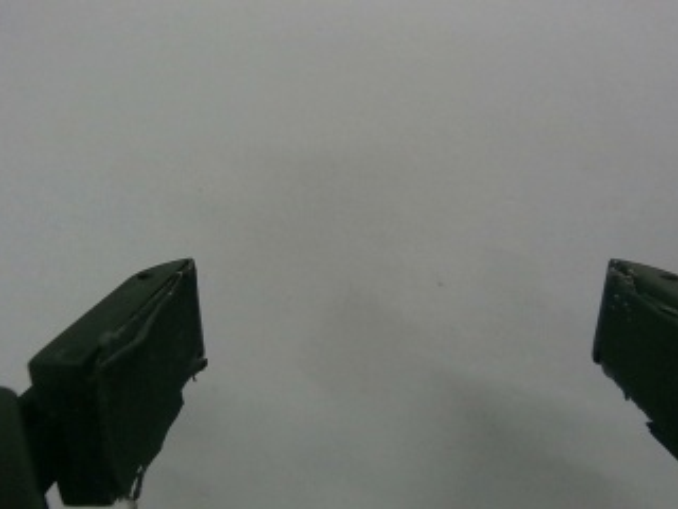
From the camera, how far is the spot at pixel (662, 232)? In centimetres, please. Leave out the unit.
15.4

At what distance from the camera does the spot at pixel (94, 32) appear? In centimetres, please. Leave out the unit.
21.9

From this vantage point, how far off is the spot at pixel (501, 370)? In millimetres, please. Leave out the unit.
134

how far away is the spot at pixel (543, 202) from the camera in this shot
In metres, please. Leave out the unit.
0.162

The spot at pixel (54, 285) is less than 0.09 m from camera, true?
No

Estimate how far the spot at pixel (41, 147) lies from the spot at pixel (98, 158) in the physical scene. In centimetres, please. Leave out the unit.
2.5

